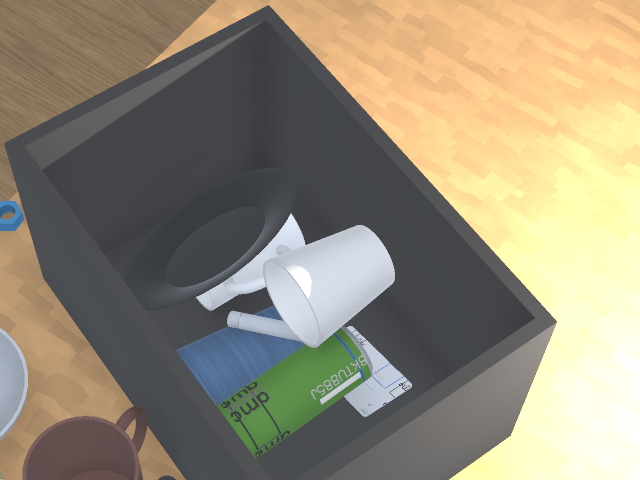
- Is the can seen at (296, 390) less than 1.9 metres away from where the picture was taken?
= yes
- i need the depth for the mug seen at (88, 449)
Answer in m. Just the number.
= 1.098
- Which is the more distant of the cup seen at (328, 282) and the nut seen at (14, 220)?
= nut
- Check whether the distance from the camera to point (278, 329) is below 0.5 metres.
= no
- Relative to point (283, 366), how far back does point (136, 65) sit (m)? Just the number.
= 1.375
